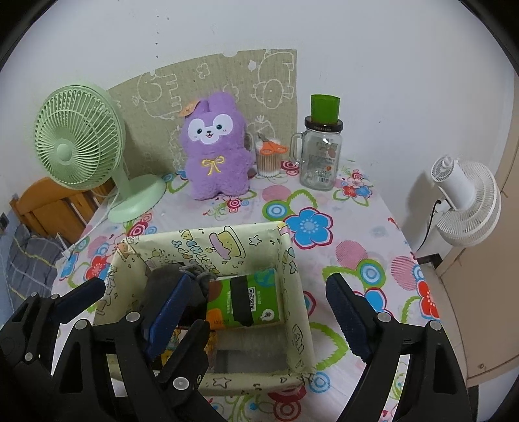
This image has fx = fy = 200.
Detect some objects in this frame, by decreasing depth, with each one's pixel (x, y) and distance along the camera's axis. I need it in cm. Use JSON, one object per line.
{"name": "orange scissors", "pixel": [269, 147], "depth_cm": 37.2}
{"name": "cotton swab container", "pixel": [269, 153], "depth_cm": 35.8}
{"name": "purple plush toy", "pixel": [212, 138], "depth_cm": 34.7}
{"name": "glass mason jar", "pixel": [316, 150], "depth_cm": 33.6}
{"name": "green plastic cup", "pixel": [325, 108], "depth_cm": 28.6}
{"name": "green package", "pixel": [249, 300], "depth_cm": 17.0}

